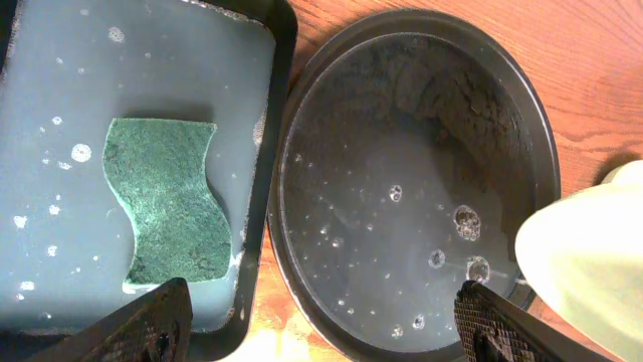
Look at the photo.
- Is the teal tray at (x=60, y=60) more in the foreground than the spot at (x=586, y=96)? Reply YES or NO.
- YES.
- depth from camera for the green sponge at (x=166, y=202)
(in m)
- 0.243 m.
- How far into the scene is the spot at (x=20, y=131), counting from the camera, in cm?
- 21.4 cm.
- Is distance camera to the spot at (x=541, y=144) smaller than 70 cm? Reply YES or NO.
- YES.
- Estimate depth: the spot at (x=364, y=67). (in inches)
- 12.1 in.
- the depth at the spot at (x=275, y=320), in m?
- 0.280 m.
